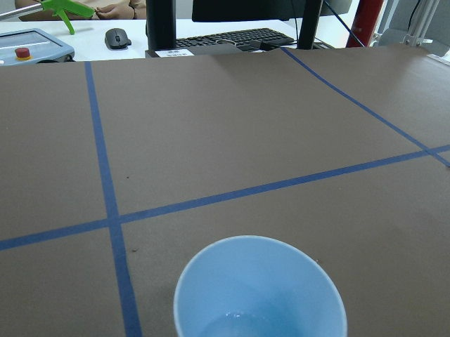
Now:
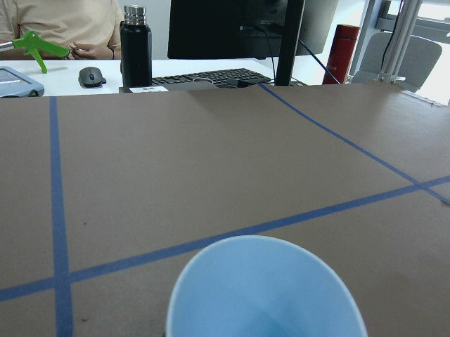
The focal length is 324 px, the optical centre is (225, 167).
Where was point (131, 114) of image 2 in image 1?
[159, 79]
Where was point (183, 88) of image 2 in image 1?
[207, 51]
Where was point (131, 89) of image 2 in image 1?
[157, 53]
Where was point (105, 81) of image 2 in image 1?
[130, 43]
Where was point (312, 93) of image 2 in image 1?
[334, 57]
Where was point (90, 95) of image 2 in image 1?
[121, 60]
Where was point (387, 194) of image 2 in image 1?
[396, 158]
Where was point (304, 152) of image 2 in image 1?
[321, 117]
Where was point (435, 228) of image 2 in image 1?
[436, 190]
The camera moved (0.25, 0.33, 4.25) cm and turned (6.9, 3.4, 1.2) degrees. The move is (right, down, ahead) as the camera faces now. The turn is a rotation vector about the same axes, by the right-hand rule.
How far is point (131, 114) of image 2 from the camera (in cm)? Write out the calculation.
In image 1: (159, 79)
Lens distortion: small
Without the rotation = (159, 79) rotated by (-6.9, -3.4, -1.2) degrees = (139, 120)
Disparity in x = 139 - 131 = 8 px, too small to triangulate
Estimated depth ≈ 50.7 cm
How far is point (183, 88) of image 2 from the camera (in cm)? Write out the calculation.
In image 1: (207, 51)
Lens distortion: small
Without the rotation = (207, 51) rotated by (-6.9, -3.4, -1.2) degrees = (187, 94)
Disparity in y = 94 - 88 = 6 px, too small to triangulate
Estimated depth ≈ 75.4 cm
